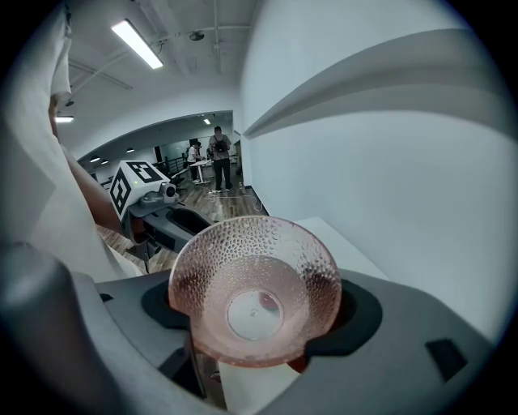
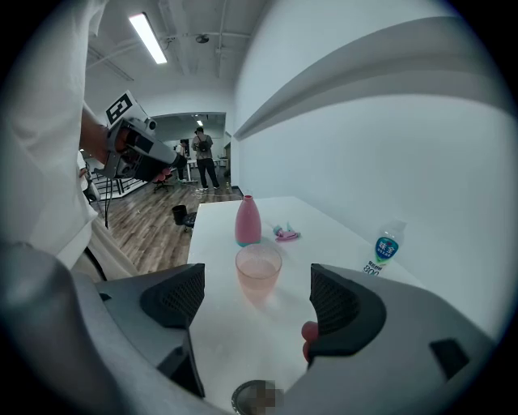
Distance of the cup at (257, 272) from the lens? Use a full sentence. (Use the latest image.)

The z-distance from the camera to the cup at (257, 272) is 23.4 cm.

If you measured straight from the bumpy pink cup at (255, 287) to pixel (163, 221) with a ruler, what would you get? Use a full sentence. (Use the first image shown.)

The straight-line distance between the bumpy pink cup at (255, 287) and pixel (163, 221) is 14.3 cm.

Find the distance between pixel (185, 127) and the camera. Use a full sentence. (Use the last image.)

The camera is separated from pixel (185, 127) by 403.4 cm.

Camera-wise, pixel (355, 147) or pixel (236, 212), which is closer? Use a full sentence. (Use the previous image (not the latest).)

In the depth comparison of pixel (355, 147) and pixel (236, 212), the closer one is pixel (355, 147).

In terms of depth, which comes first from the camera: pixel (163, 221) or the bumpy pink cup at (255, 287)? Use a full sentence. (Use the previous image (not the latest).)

Of the bumpy pink cup at (255, 287) and pixel (163, 221), the one nearer the lens is the bumpy pink cup at (255, 287).

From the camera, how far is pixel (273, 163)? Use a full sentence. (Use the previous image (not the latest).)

The camera sees pixel (273, 163) at a depth of 153.2 cm.

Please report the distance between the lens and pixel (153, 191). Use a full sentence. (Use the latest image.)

Seen from the camera, pixel (153, 191) lies at a depth of 312.2 cm.

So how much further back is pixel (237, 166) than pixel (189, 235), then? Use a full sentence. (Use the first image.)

Relative to the camera, pixel (237, 166) is deeper than pixel (189, 235) by 459.1 cm.

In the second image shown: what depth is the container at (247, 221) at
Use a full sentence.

The estimated depth of the container at (247, 221) from the camera is 33.6 cm.

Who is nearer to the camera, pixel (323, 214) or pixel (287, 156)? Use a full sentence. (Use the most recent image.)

Depth-wise, of pixel (323, 214) and pixel (287, 156), the nearer is pixel (323, 214).

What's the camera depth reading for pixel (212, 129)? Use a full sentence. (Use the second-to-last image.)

In camera coordinates, pixel (212, 129) has a depth of 425.1 cm.

